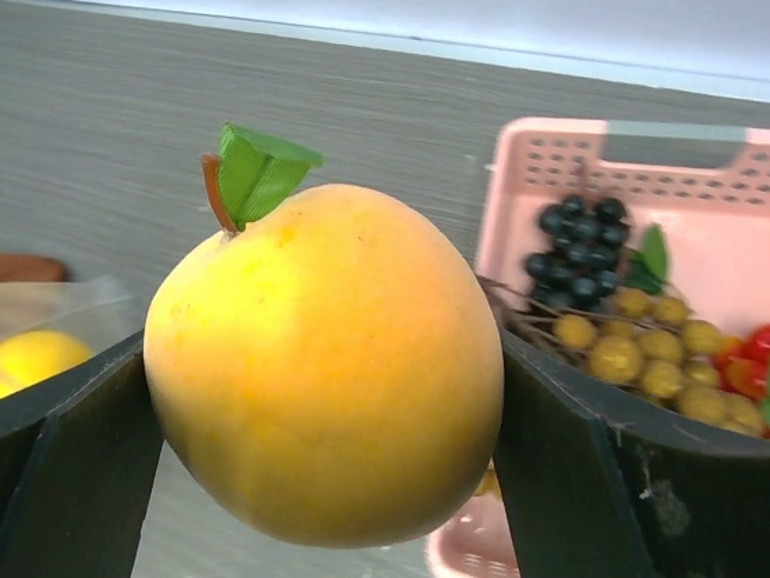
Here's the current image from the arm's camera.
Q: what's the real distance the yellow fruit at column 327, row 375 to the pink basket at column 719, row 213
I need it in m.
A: 0.413 m
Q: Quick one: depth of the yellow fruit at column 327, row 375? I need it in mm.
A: 90 mm
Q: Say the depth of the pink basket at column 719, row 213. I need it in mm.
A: 388 mm
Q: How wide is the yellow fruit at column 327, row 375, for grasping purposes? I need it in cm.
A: 6.8 cm
